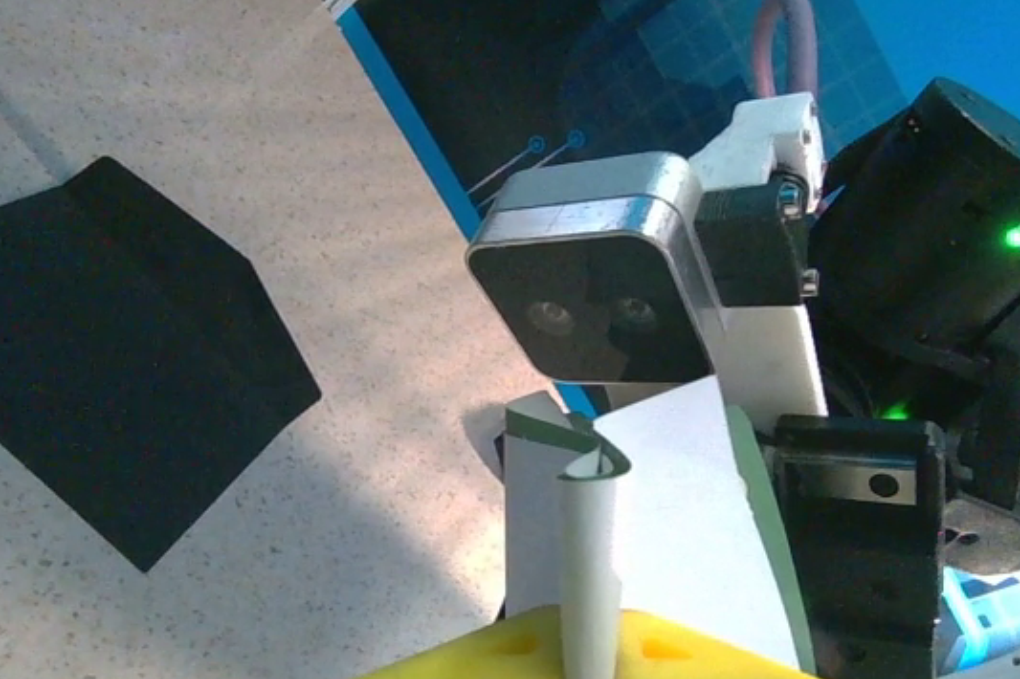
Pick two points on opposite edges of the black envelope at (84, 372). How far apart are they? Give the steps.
Actual span ~ 15.4 cm
Edges: (11, 453), (211, 234)
Apparent span = sqrt((211 - 11)**2 + (453 - 234)**2) = 297 px
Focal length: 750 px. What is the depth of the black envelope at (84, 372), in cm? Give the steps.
Distance from the camera = focal length * actual span / apparent span = 750 * 15.4 / 297 = 38.9 cm
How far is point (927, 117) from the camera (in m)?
0.192
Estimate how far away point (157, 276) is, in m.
0.414
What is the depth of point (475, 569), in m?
0.535
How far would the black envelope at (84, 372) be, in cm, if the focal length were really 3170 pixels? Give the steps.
Distance from the camera = focal length * actual span / apparent span = 3170 * 15.4 / 297 = 164.4 cm
